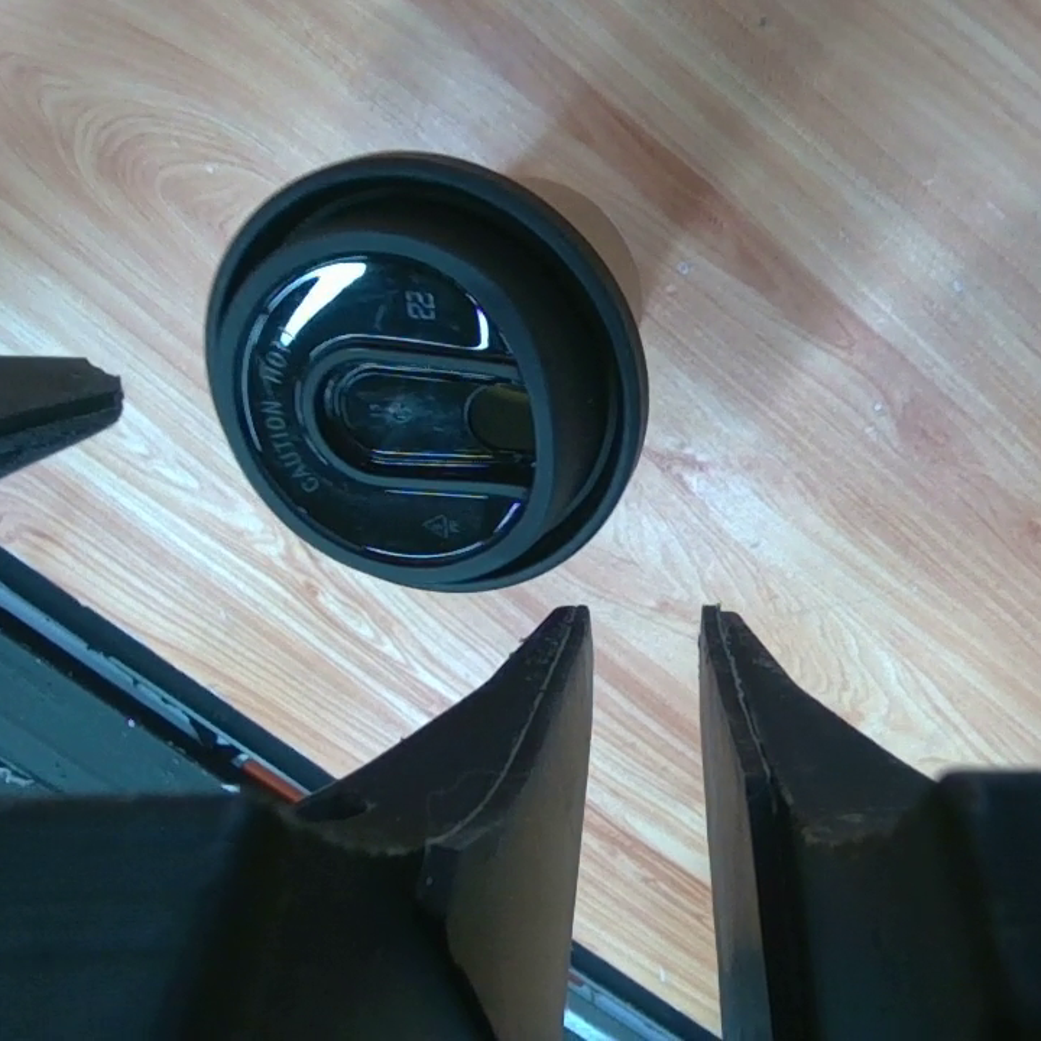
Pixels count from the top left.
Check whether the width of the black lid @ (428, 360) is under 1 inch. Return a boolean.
false

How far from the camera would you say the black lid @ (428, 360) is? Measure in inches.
6.5 inches

